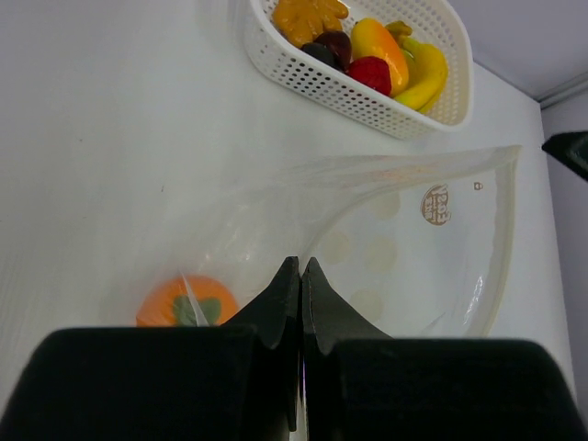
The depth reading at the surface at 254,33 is 402 mm.
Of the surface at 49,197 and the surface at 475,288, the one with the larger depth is the surface at 475,288.
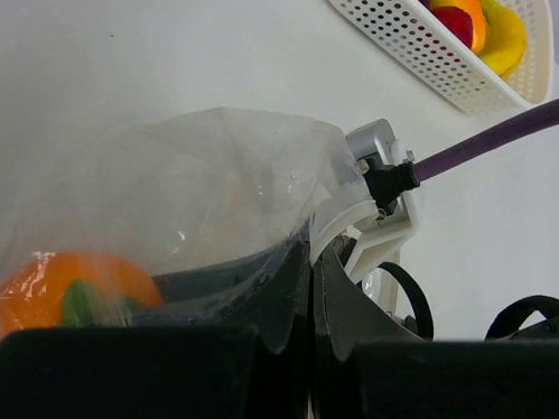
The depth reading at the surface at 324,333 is 75 mm.
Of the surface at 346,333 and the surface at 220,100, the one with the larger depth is the surface at 220,100.
